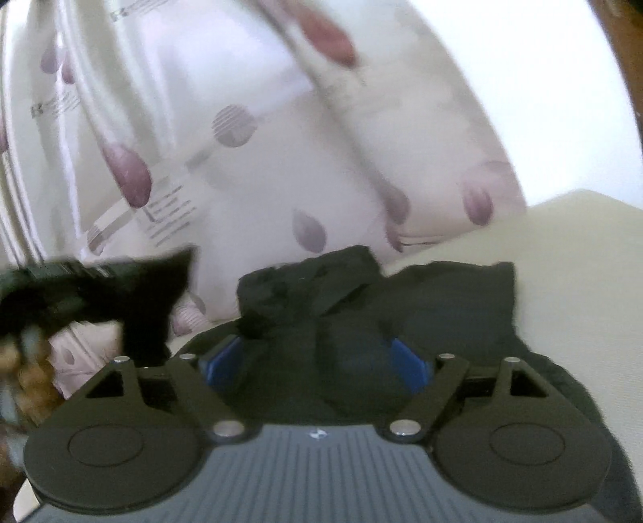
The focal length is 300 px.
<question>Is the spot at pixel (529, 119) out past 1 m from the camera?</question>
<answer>no</answer>
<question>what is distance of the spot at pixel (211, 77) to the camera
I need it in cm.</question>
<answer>I'd estimate 41.5 cm.</answer>
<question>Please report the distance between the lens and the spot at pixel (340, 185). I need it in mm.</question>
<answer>Somewhere near 485 mm.</answer>
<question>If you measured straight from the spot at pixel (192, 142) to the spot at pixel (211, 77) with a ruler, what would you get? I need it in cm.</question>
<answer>Best guess: 12.2 cm.</answer>
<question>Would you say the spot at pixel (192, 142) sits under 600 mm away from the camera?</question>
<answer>yes</answer>
